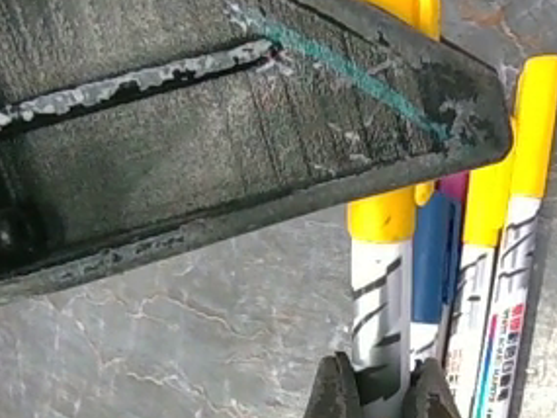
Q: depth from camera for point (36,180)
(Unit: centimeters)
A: 11.7 centimeters.
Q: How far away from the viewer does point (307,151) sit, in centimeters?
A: 11.1 centimeters.
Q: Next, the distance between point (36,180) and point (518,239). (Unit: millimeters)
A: 146 millimeters.
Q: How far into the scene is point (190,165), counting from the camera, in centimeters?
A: 11.3 centimeters.
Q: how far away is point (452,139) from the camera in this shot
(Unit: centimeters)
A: 10.8 centimeters.
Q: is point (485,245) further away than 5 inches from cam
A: Yes.
